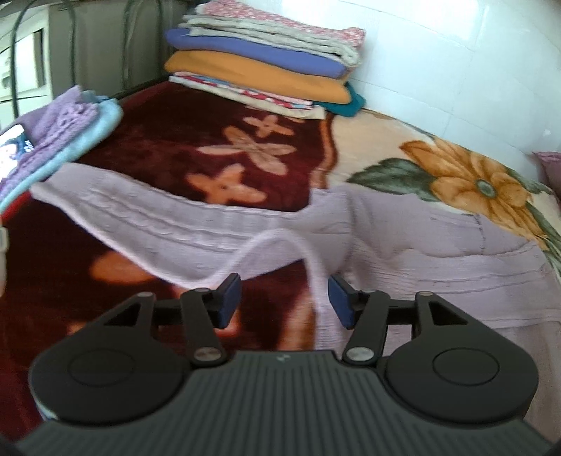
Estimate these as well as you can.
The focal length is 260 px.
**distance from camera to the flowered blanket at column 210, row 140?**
The range from the camera to the flowered blanket at column 210, row 140 is 40.5 cm.

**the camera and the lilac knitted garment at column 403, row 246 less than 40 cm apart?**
yes

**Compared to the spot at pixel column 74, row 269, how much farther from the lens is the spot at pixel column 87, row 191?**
The range offset of the spot at pixel column 87, row 191 beyond the spot at pixel column 74, row 269 is 4.9 cm.

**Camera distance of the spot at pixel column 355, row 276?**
In this image, the depth of the spot at pixel column 355, row 276 is roughly 23.6 cm.

